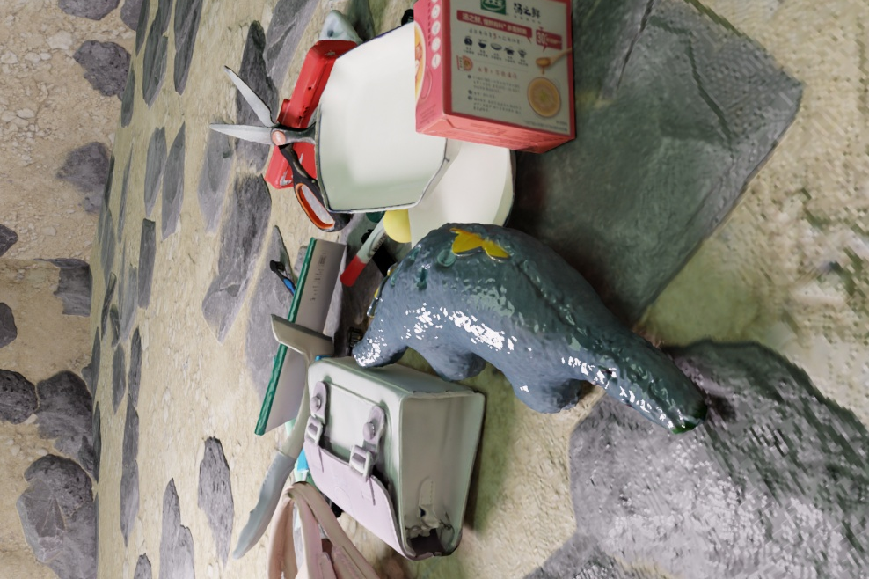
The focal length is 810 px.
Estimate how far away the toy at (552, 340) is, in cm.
58.2
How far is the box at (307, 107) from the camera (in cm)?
98.0
